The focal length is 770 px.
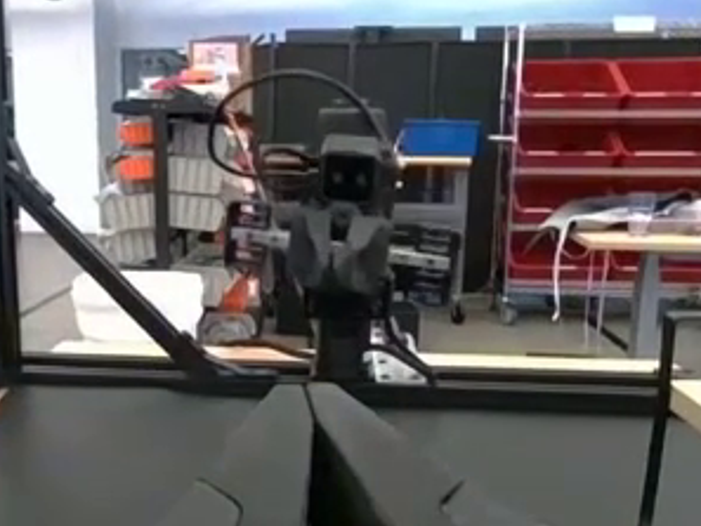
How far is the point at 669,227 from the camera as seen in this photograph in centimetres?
272.2

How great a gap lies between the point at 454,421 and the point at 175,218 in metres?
2.260

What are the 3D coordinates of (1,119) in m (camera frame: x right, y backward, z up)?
(-0.348, -0.718, 0.144)

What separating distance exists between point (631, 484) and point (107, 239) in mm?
2941

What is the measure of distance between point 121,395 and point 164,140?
2.112 m

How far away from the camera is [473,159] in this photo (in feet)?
15.003

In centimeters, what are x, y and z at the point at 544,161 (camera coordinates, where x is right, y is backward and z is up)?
(105.7, -454.6, 56.8)

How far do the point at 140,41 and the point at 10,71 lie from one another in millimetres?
4844

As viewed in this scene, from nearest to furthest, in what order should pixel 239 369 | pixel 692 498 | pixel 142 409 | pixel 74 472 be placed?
pixel 692 498 → pixel 74 472 → pixel 142 409 → pixel 239 369

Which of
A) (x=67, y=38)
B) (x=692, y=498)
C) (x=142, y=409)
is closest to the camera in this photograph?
(x=692, y=498)

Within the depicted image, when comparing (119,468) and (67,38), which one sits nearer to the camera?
(119,468)

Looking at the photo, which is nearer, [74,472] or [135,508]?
[135,508]

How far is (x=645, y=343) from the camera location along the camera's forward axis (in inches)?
116.41

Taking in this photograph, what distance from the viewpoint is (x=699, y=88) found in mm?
4524

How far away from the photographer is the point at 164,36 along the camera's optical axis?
524.7 cm

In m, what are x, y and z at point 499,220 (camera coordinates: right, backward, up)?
(0.845, -4.717, 0.247)

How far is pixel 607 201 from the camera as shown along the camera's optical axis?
294.6 cm

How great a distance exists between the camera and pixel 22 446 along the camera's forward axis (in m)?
0.078

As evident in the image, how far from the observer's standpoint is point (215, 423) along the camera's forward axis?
68.7cm

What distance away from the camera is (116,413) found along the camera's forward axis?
27.29 inches

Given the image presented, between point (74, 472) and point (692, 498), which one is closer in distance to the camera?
point (692, 498)

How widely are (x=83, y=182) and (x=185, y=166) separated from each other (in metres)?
2.649

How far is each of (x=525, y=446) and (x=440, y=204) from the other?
13.148 ft
